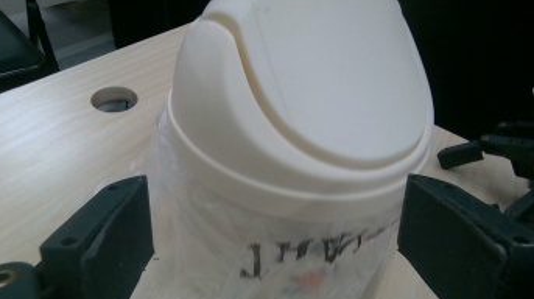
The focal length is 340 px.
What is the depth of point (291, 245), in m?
0.150
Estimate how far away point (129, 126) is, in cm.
34.8
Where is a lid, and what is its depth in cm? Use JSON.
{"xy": [301, 108], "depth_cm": 12.8}
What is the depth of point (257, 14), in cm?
12.1
